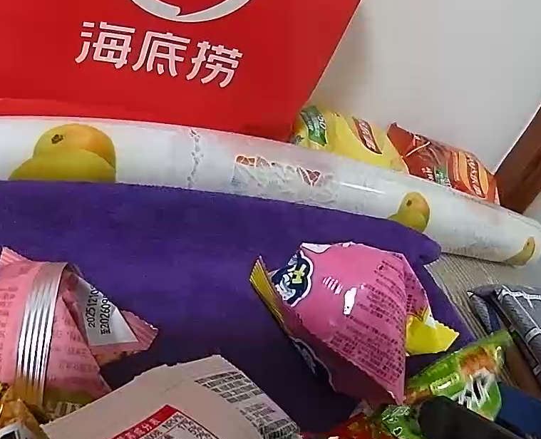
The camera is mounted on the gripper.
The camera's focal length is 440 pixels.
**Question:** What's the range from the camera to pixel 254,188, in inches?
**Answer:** 10.0

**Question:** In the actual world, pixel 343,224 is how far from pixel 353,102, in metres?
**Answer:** 0.230

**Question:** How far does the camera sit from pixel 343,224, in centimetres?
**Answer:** 28.8

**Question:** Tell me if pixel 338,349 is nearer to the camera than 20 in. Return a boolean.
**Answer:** true

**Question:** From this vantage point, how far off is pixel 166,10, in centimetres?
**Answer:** 22.4

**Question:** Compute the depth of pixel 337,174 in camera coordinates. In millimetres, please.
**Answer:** 287

